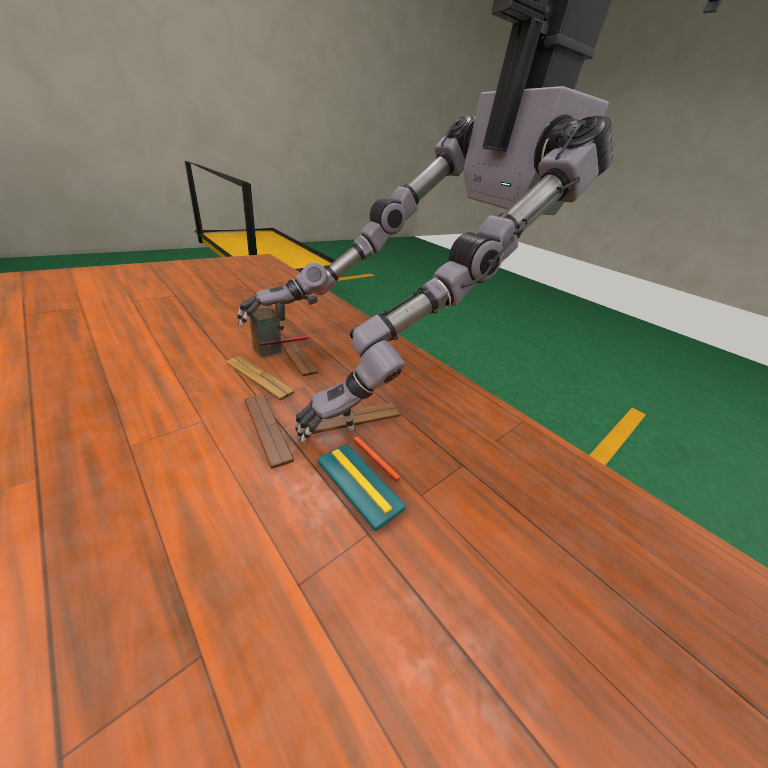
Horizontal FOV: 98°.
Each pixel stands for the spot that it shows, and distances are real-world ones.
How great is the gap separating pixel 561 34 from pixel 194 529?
125.7cm

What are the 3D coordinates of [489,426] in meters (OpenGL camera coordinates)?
(0.284, -0.114, -0.887)

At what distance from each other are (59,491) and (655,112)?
8.67 meters

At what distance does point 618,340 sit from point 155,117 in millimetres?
5627

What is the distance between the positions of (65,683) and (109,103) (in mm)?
4887

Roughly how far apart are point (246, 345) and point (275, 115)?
4.70 meters

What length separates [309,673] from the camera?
43.2 centimetres

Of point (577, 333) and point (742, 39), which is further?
point (742, 39)

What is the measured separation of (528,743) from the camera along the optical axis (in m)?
0.41

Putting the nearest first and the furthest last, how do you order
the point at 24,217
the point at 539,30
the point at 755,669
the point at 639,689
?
1. the point at 639,689
2. the point at 755,669
3. the point at 539,30
4. the point at 24,217

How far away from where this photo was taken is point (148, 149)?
11.941 feet

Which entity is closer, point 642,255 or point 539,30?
point 539,30

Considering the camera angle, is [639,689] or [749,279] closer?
[639,689]

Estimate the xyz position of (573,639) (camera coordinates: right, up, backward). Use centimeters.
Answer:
(28.9, -39.0, -50.3)

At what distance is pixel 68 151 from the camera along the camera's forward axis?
3.28 m

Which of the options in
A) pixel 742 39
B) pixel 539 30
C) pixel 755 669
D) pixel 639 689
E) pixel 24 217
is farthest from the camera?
pixel 742 39

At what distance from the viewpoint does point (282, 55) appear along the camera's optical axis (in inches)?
156.55

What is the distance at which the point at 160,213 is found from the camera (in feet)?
13.09

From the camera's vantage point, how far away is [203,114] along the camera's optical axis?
12.422 feet

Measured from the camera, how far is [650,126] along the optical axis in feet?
18.71

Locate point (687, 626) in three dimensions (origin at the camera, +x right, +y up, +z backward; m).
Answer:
(0.497, -0.397, -0.540)

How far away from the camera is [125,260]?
3.73 m

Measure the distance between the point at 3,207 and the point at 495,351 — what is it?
493.2 cm
